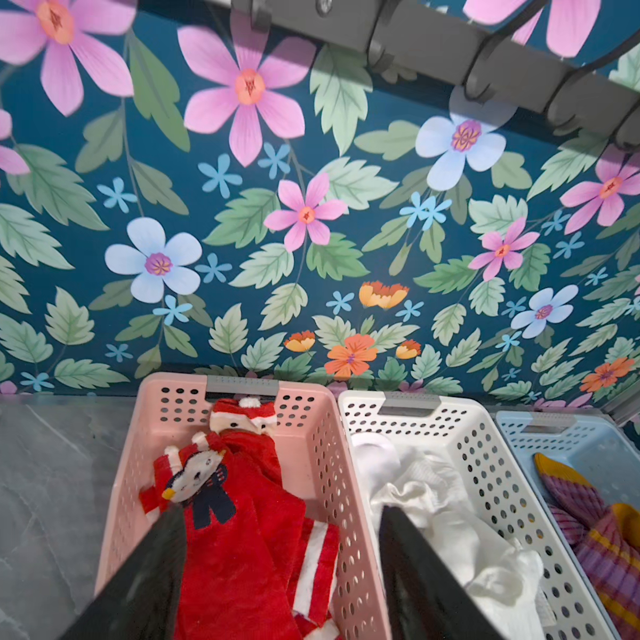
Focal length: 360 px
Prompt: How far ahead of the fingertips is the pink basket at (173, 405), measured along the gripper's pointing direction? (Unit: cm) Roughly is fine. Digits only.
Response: 25

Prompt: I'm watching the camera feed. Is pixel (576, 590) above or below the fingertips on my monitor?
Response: below

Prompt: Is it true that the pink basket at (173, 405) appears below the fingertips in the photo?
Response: no

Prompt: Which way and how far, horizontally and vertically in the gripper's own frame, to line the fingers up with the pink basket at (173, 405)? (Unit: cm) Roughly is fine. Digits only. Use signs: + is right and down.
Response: (-13, 16)

